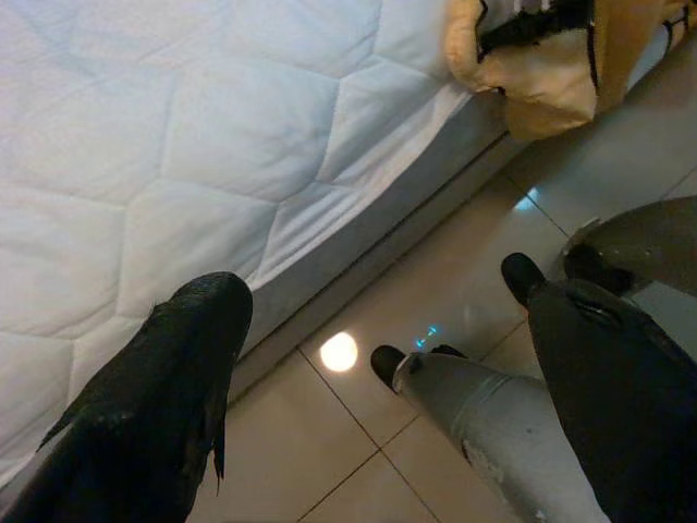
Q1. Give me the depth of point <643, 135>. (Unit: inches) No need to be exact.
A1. 35 in

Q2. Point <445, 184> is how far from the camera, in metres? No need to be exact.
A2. 0.62 m

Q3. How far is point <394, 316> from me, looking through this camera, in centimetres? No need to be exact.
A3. 86 cm

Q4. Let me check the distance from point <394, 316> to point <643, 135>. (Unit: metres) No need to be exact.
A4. 0.62 m

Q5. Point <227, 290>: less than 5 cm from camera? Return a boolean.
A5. False

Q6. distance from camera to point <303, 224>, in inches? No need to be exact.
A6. 15 in

